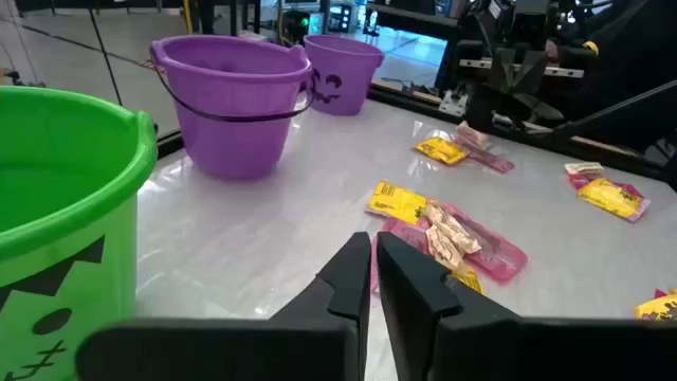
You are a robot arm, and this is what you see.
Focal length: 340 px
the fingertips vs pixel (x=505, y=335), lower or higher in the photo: higher
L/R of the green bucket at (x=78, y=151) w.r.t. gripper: left
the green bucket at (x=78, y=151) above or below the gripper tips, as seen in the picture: above
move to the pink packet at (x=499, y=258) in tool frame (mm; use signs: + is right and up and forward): [+156, -131, +218]
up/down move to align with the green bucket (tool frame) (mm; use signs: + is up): +4
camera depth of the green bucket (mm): 230
